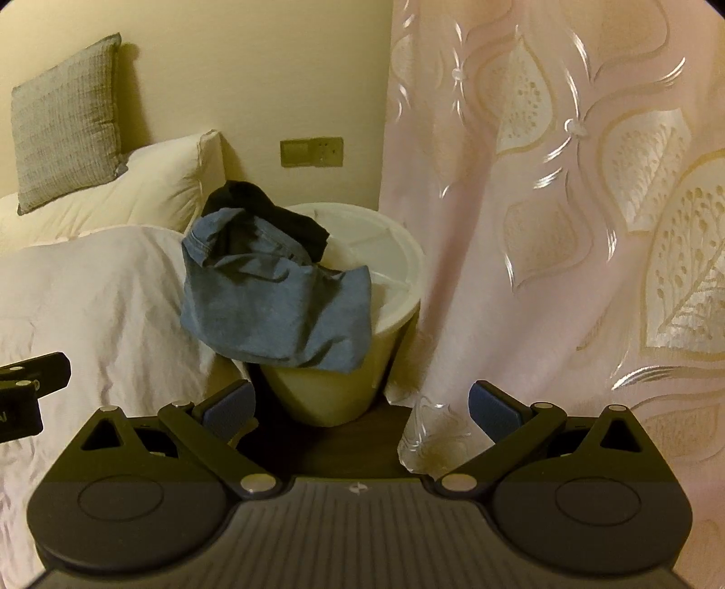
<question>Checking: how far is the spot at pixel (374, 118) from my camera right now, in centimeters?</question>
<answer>It's roughly 80.0cm from the lens.</answer>
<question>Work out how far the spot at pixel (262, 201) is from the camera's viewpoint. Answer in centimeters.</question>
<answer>Roughly 47.8cm from the viewpoint.</answer>
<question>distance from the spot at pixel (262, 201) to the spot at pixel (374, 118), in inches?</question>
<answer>Approximately 20.0in.</answer>
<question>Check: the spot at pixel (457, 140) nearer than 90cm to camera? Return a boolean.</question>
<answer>true</answer>
